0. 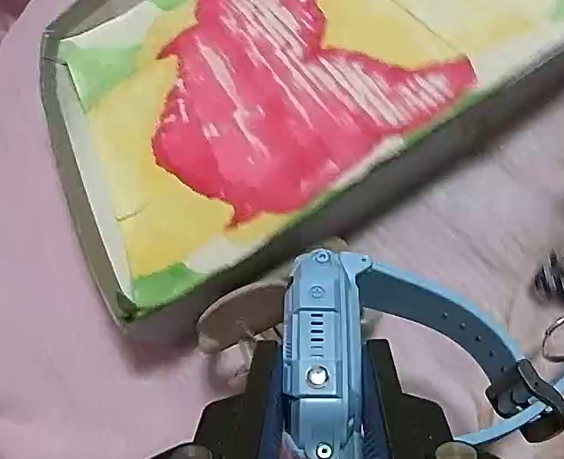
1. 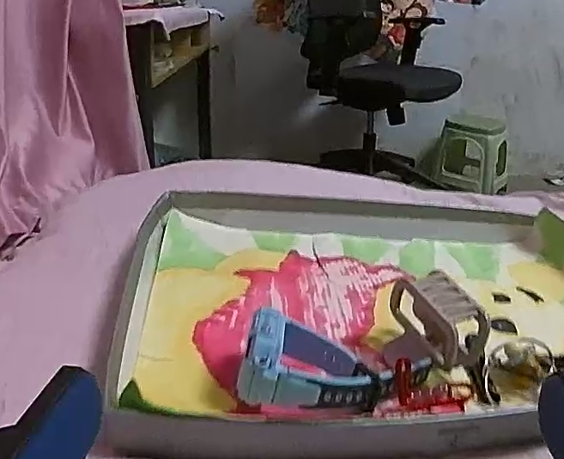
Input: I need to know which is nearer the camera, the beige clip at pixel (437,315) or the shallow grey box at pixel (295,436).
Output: The shallow grey box
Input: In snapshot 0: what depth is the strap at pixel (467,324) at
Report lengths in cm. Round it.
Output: 13 centimetres
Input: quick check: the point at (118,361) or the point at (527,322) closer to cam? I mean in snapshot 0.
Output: The point at (527,322)
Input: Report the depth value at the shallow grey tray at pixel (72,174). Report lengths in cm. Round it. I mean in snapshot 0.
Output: 26 centimetres
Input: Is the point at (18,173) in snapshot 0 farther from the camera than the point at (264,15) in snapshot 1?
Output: No
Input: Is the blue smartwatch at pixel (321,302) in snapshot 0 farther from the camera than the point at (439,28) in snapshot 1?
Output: No
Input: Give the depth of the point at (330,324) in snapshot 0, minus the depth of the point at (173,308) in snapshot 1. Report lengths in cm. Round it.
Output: -22 centimetres
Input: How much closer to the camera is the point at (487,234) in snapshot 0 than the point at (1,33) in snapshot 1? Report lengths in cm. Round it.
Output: 61 centimetres
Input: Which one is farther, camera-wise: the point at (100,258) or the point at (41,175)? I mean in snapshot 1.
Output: The point at (41,175)
